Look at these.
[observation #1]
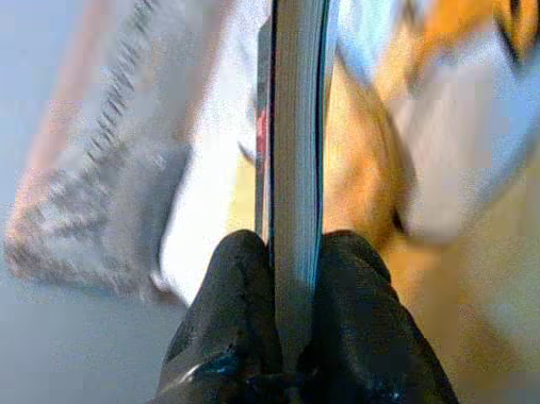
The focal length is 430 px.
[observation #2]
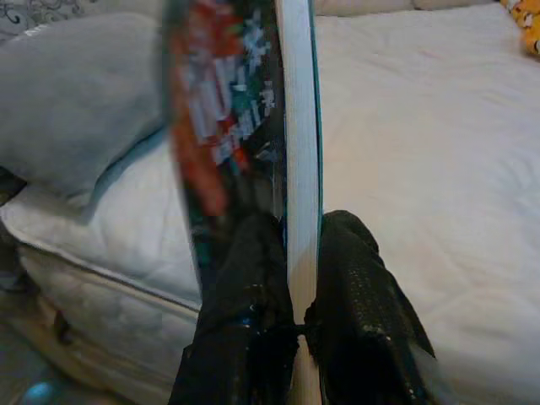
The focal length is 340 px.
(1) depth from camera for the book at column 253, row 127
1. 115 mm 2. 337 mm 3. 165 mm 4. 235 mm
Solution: 1. 115 mm
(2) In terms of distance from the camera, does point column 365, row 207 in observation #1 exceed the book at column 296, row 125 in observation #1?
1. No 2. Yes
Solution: 2. Yes
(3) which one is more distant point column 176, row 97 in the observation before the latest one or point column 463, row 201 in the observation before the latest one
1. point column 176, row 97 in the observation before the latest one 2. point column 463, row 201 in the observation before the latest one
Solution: 1. point column 176, row 97 in the observation before the latest one
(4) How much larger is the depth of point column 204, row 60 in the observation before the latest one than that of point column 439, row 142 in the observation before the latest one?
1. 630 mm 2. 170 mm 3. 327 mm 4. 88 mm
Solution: 1. 630 mm
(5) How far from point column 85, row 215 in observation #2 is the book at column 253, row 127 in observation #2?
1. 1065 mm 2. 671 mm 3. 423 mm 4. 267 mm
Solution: 3. 423 mm
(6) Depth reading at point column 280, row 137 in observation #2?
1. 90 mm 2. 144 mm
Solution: 1. 90 mm
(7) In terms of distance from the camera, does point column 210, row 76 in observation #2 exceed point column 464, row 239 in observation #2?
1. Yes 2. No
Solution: 2. No
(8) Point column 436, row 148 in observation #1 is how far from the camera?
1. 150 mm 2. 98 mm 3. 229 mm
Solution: 3. 229 mm
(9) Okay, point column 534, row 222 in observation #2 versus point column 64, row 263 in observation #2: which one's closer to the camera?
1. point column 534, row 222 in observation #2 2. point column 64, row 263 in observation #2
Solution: 1. point column 534, row 222 in observation #2
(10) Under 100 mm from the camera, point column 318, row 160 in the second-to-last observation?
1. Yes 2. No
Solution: 1. Yes
